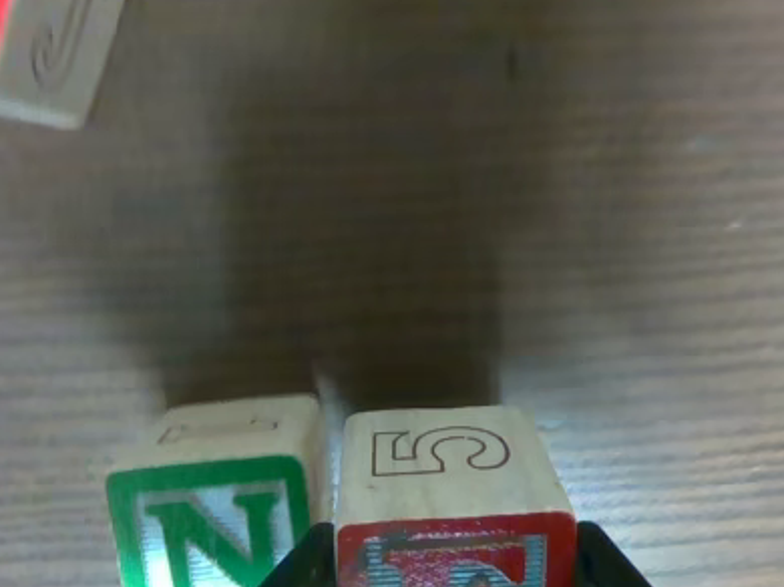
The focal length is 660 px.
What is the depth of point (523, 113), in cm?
12.0
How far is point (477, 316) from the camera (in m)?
0.126
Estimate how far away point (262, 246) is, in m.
0.120
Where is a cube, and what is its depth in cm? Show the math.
Pixel: (453, 511)
Edges: (336, 549), (573, 549)
Size in pixels = 573 - 336 = 237 px
Real size ≈ 2.9 cm
Distance = focal length · real size / size in pixels = 660 · 2.9 / 237 = 8.1 cm
